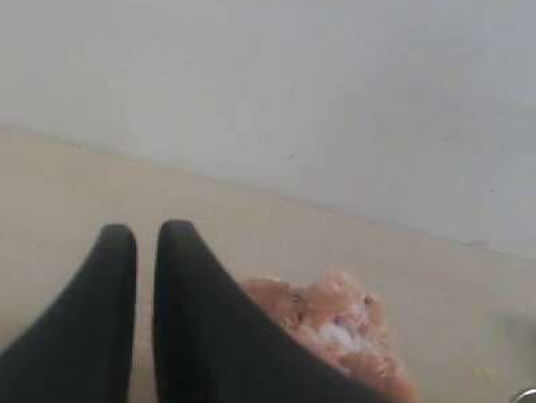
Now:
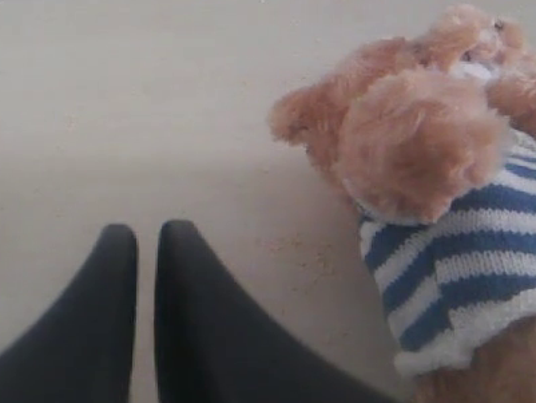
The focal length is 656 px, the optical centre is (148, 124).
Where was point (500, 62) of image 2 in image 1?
[362, 332]
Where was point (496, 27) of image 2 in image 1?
[365, 301]
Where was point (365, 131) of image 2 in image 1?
hidden
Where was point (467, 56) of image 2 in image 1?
[336, 320]
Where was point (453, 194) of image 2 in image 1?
out of view
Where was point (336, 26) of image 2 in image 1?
[228, 238]
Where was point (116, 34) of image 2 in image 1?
[29, 179]
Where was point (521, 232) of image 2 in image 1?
out of view
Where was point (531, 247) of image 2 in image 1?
out of view
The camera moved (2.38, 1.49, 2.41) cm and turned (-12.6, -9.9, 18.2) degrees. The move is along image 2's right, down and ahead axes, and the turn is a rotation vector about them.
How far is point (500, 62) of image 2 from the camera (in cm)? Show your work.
In image 1: (362, 332)
Lens distortion: small
Corrected for the turn = (362, 332) rotated by (12.6, 9.9, -18.2) degrees = (521, 96)
Disparity in y = 96 - 62 = 34 px
Pixels from centre = 96 - 124 = -28 px
Depth = (focal length * move down - pixels from centre * move ahead) / disparity = (656 * 1.49 - (-28) * 2.41) / 34 = (977.44 - (-67.48)) / 34 = 1044.92 / 34 = 30.7 cm
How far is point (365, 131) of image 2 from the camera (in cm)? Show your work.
In image 1: hidden, so can't triangulate
Depth: about 23.7 cm
